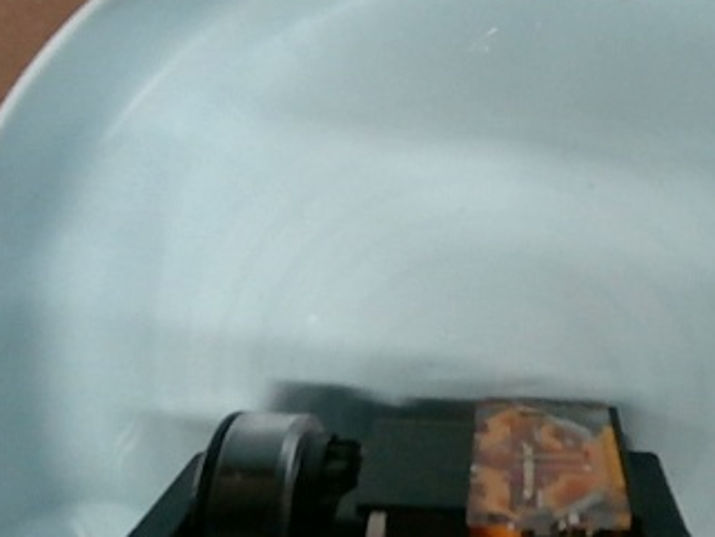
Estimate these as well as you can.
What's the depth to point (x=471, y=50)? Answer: 0.132 meters.
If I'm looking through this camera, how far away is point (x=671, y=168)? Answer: 0.132 meters.
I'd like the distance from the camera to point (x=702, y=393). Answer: 0.145 meters.
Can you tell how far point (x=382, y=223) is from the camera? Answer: 0.146 meters.
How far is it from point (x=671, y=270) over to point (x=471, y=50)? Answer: 0.049 meters.
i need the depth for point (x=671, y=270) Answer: 0.139 meters.
